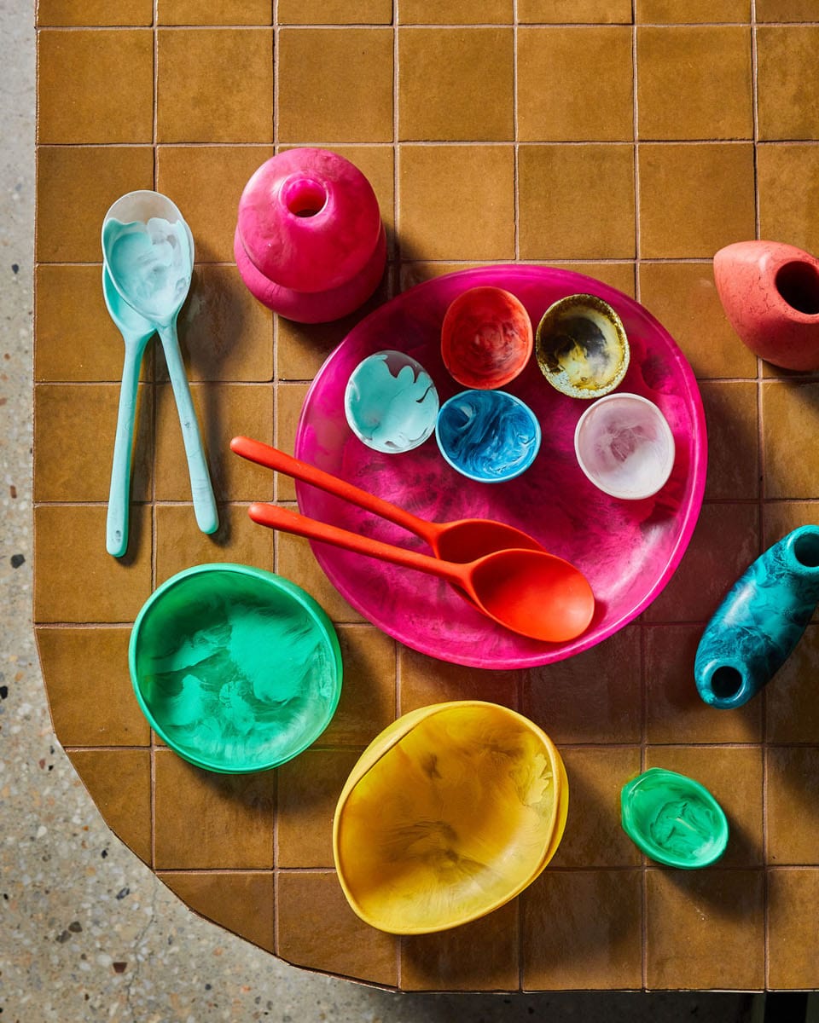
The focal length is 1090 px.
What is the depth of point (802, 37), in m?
0.910
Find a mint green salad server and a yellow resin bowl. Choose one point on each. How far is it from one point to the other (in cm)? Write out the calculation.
Mint green salad server: pixel (158, 301), depth ≈ 89.6 cm
Yellow resin bowl: pixel (447, 817), depth ≈ 88.6 cm
Offset across the image ≈ 48.2 cm
Depth offset = 89.6 − 88.6 = 1.0 cm
Straight-line distance = √(offset across the image² + depth offset²) = √(48.2² + 1.0²) = 48.2 cm
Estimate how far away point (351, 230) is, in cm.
80.6
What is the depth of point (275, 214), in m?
0.799
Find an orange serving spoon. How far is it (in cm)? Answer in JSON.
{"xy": [485, 577], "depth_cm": 87.0}
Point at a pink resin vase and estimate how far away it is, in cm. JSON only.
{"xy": [309, 236], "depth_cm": 79.7}
